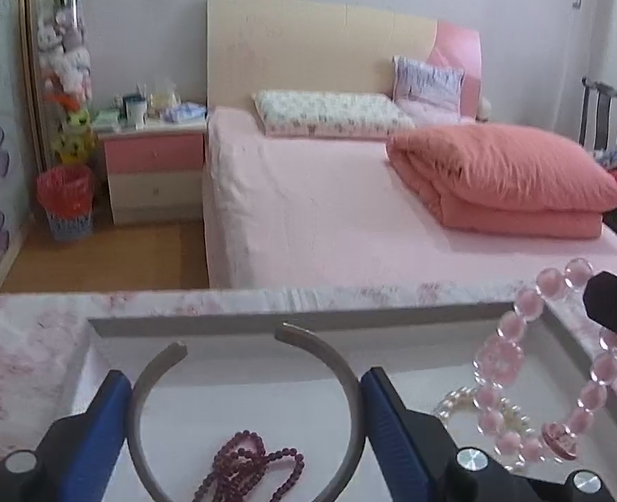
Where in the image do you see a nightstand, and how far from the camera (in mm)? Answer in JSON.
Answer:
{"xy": [156, 166], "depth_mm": 1743}

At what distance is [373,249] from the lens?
1.02m

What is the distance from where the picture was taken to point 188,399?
226 millimetres

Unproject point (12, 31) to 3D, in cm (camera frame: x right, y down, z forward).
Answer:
(-127.6, -102.4, 138.4)

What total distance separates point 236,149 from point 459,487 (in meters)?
1.53

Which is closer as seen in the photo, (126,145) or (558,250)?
(558,250)

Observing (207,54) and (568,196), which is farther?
(207,54)

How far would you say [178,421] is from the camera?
21.2 centimetres

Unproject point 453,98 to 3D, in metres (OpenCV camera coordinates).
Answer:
(0.779, -0.795, 2.062)

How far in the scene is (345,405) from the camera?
0.777 ft

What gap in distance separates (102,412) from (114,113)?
1967 millimetres

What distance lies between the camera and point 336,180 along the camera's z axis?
4.400 ft

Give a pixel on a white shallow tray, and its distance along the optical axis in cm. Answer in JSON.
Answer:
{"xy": [180, 323], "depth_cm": 24.1}

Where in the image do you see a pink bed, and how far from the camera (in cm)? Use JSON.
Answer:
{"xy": [353, 222], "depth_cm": 112.3}

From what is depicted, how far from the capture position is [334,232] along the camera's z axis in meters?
1.07

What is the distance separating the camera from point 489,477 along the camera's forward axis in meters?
0.07

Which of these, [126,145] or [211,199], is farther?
[126,145]

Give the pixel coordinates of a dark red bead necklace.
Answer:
(249,465)

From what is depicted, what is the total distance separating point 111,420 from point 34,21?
6.981ft

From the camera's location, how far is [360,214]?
1168 millimetres

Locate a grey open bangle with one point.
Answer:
(140, 462)

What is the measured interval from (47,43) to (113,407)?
1.98m
